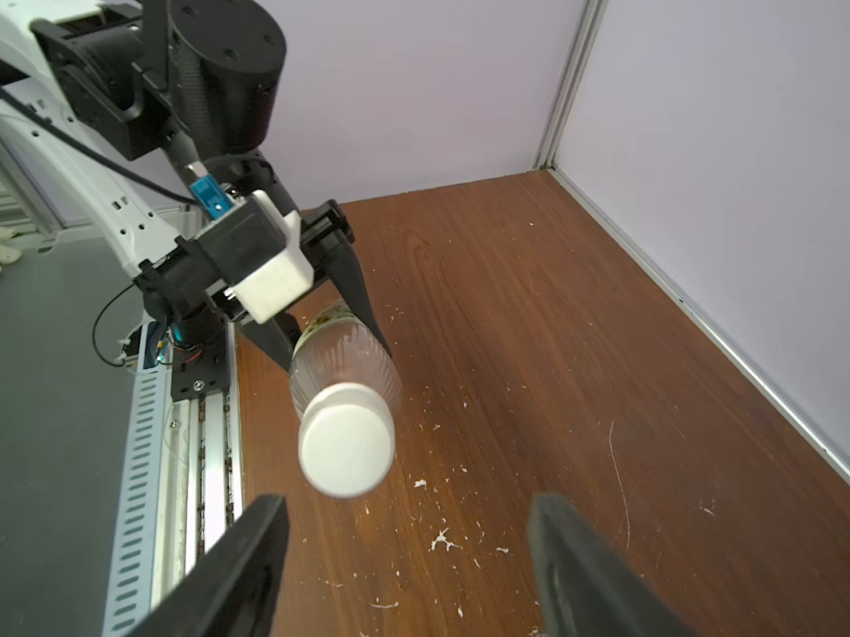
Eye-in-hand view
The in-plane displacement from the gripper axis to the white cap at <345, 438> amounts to 2.0 centimetres to the left and 3.0 centimetres down.
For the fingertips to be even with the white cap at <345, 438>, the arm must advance 5.2 centimetres.
